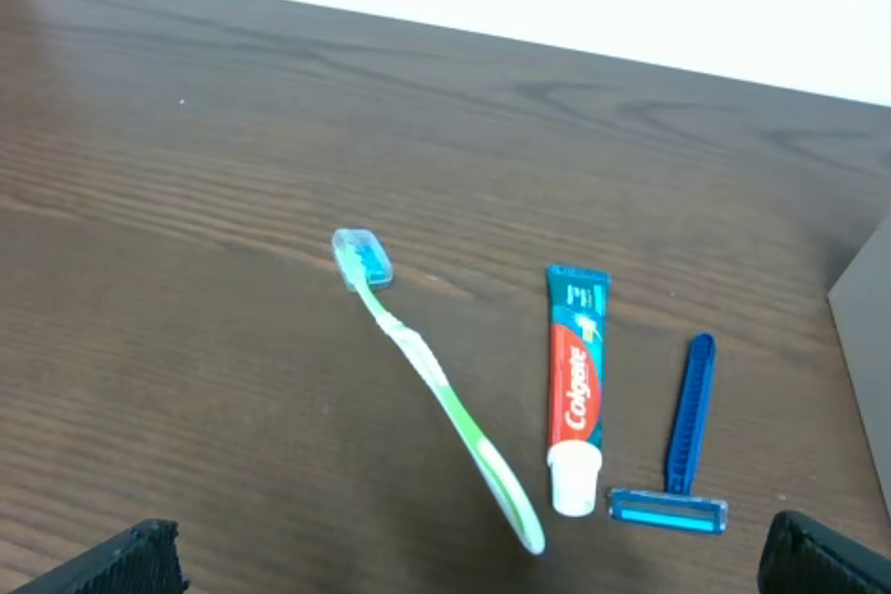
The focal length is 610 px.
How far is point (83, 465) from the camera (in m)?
0.24
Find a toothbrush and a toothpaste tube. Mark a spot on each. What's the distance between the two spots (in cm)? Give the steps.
Toothbrush: at (361, 256), depth ≈ 31.7 cm
Toothpaste tube: at (578, 284), depth ≈ 32.4 cm
Offset in the image plane ≈ 11.4 cm
Depth offset = 32.4 - 31.7 = 0.7 cm
Distance = √(offset in the image plane² + depth offset²) = √(11.4² + 0.7²) = 11.4 cm
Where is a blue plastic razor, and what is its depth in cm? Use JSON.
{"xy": [670, 510], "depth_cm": 24.2}
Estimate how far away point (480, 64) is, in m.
0.51
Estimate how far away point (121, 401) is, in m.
0.26
